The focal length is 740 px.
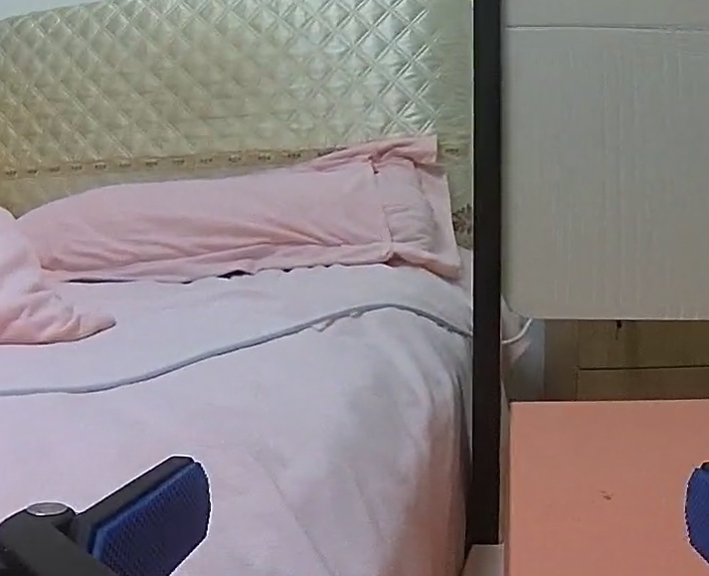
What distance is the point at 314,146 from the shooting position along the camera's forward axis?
131.5cm

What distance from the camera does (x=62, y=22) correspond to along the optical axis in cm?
137.9

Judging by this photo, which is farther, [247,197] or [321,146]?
[321,146]

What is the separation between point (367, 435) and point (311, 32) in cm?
107.8

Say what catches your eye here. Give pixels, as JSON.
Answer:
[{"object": "white cable", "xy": [56, 392]}]

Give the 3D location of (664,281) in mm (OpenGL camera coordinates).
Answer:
(237, 5, -537)

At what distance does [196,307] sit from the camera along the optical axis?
63.6cm

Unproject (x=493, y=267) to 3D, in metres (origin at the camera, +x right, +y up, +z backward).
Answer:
(0.106, 0.016, -0.564)

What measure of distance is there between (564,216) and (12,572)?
519 millimetres

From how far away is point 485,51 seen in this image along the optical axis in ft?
1.840

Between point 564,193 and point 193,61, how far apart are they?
978 millimetres

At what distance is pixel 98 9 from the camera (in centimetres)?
136.4

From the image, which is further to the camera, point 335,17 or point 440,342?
point 335,17

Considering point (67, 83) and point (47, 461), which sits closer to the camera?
point (47, 461)

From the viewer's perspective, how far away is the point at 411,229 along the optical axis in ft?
3.215

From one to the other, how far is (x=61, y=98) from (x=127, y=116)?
0.165m

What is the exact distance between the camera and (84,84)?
54.00 inches

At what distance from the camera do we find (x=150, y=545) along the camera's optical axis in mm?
113
